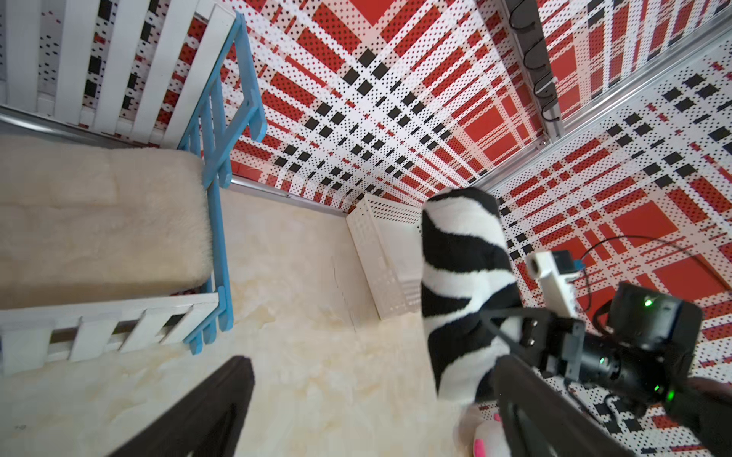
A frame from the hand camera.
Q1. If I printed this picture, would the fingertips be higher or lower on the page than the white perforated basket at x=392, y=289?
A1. The fingertips are lower in the picture.

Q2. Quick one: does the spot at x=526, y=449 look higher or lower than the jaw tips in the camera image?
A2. In the camera image, the spot at x=526, y=449 appears lower than the jaw tips.

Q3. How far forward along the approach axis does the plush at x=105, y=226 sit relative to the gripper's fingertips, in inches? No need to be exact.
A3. Roughly 5 in ahead of the tips.

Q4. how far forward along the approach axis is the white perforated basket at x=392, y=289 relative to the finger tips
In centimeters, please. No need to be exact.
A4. Looks like 33 cm.

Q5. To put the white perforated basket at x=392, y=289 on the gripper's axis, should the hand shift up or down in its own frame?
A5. In the tool frame, pointing straight at the white perforated basket at x=392, y=289 requires the gripper to move down.

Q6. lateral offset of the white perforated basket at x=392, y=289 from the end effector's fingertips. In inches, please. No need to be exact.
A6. For the white perforated basket at x=392, y=289: 2 in to the right.

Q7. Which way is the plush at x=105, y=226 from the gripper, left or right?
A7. My answer: left.

